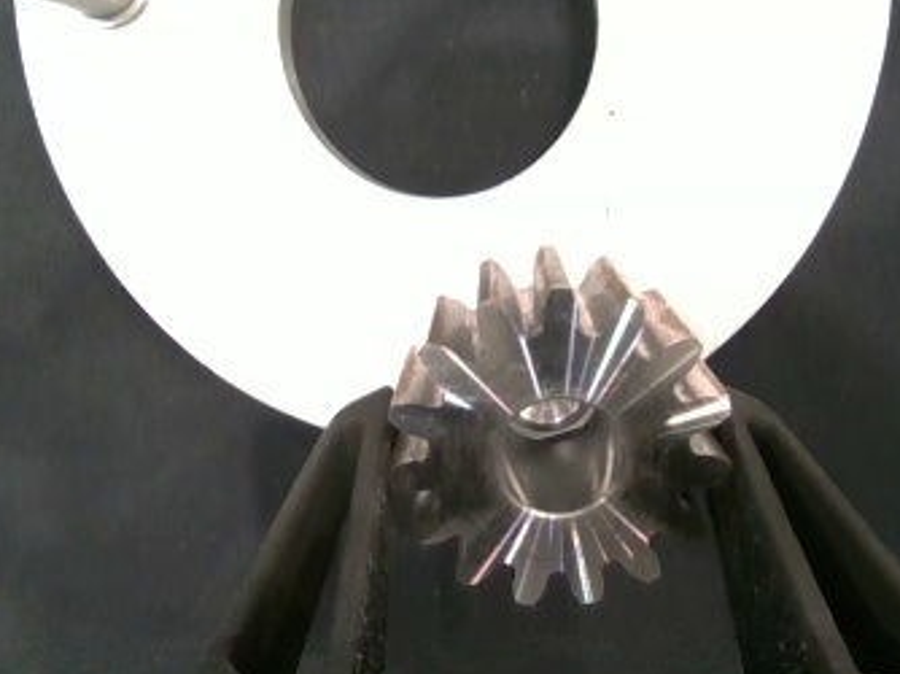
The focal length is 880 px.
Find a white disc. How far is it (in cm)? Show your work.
Position in the image: (286, 265)
Edge pixels: (71, 198), (833, 198)
Apparent span = 833 - 71 = 762 px
Real span: about 12.8 cm
Distance from the camera = focal length * real span / apparent span = 880 * 12.8 / 762 = 14.8 cm
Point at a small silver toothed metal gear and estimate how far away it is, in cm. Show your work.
Position in the image: (556, 411)
Edge pixels: (458, 572), (645, 291)
Apparent span = sqrt((645 - 458)^2 + (572 - 291)^2) = 338 px
Real span: about 4.4 cm
Distance from the camera = focal length * real span / apparent span = 880 * 4.4 / 338 = 11.5 cm
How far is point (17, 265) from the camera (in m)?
0.162
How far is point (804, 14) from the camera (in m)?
0.130
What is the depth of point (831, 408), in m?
0.156
